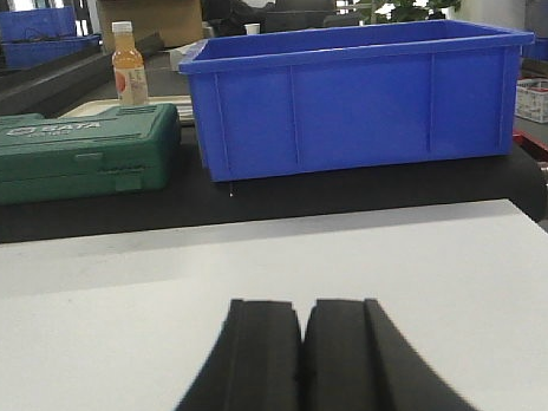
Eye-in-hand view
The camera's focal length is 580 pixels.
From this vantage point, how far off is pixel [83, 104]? 1489 mm
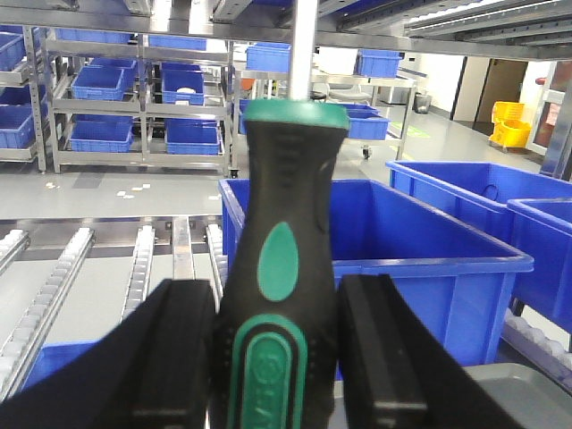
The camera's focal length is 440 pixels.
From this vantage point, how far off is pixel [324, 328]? 108 mm
